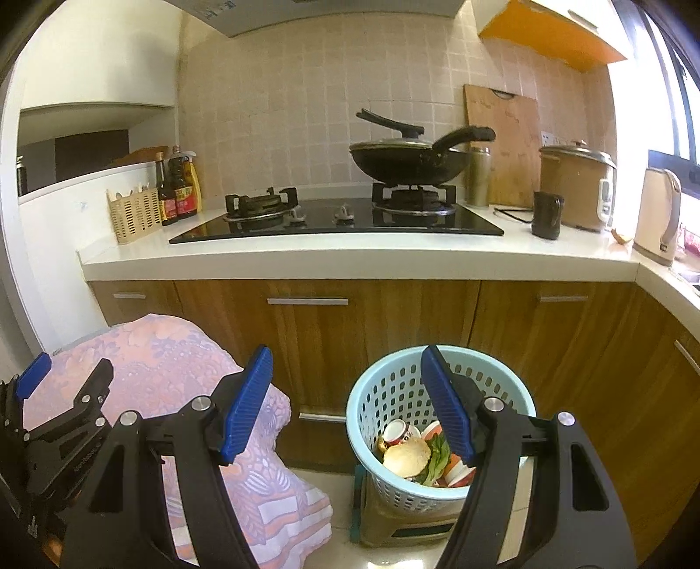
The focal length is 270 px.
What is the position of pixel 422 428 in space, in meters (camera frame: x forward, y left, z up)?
(0.483, -0.151, -0.296)

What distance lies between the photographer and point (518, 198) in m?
0.79

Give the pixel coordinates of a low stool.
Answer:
(394, 521)

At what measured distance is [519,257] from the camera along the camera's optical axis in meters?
0.37

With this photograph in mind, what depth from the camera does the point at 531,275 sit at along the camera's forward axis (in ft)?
1.24

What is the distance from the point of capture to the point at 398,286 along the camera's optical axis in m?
0.43

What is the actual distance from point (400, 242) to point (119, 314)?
756 mm

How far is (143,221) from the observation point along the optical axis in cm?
65.6

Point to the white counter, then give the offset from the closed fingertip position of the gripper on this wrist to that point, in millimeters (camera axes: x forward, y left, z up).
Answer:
(350, 256), offset (270, -1, 79)

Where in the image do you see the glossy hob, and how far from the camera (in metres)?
[336,223], 0.505 metres

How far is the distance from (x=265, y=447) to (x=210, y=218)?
0.73 metres

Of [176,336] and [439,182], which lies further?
[439,182]

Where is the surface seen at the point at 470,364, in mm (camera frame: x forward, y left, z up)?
(407, -204, -134)

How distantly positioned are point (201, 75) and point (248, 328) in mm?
1055

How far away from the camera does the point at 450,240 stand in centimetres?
42.0

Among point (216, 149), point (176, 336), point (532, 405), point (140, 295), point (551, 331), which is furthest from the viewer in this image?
point (216, 149)

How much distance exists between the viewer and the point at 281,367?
54.4cm

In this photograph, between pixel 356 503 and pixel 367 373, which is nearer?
pixel 367 373

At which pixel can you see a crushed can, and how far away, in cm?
[397,431], 43.1 cm

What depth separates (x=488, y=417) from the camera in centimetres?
6.7

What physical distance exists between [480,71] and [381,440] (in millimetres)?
1158

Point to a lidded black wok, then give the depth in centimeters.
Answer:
(409, 159), 50.6 centimeters

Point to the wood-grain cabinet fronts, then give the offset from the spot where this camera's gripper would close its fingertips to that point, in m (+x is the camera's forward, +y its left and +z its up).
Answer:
[372, 319], offset (0.337, -0.040, -0.024)
